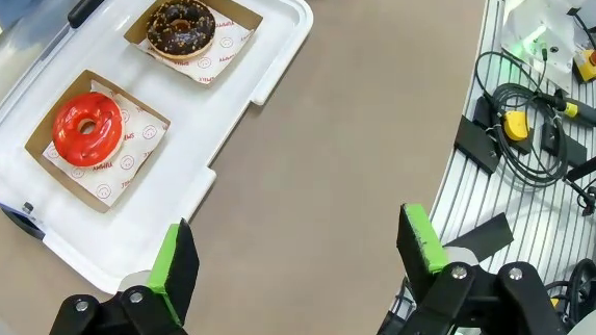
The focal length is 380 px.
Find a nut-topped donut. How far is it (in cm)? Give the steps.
Pixel: (183, 25)
Edges: (150, 44), (211, 14)
Span in pixels = sqrt((211 - 150)**2 + (44 - 14)**2) = 68 px
Physical span ~ 9.4 cm
Distance from the camera = focal length * physical span / span in pixels = 380 * 9.4 / 68 = 52.5 cm
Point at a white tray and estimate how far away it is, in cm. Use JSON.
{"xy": [111, 246], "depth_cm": 36.8}
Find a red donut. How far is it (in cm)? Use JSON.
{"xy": [86, 147], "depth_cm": 39.7}
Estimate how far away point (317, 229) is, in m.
0.432
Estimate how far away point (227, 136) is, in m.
0.463
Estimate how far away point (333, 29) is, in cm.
59.1
